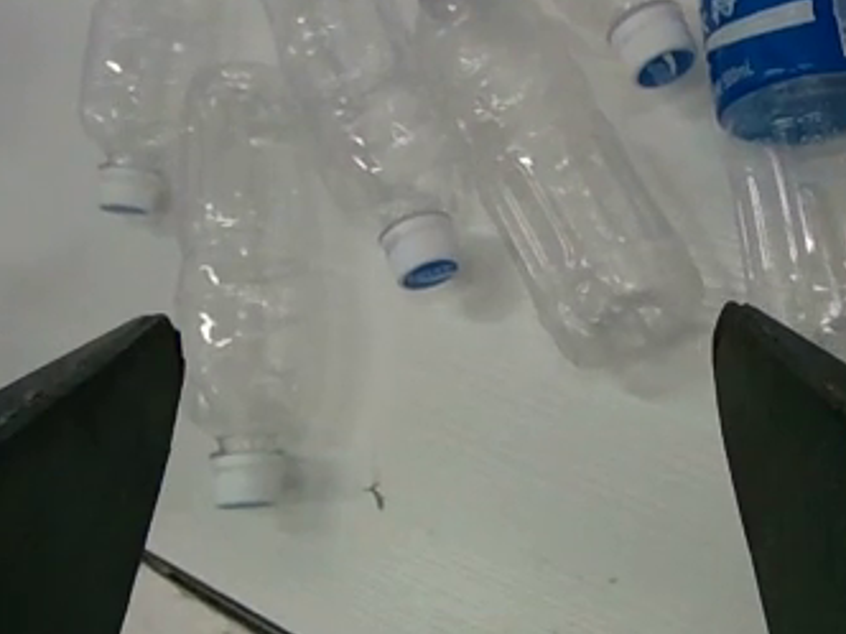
Looking down the gripper's axis, the fingertips are behind the labelled bottle by 0.177 metres.
Relative to the jaws, the side-to-side position of the labelled bottle is 0.115 metres to the right.
